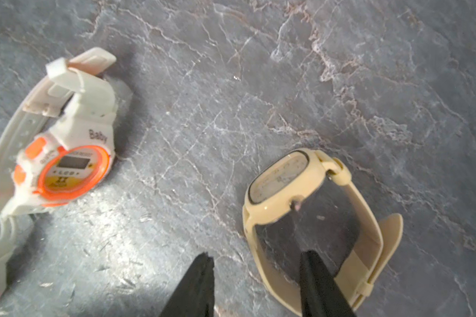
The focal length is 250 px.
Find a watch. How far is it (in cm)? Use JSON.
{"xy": [47, 167], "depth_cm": 9.1}
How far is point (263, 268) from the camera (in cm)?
11.3
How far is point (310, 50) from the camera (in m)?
0.121
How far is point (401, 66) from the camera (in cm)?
12.2
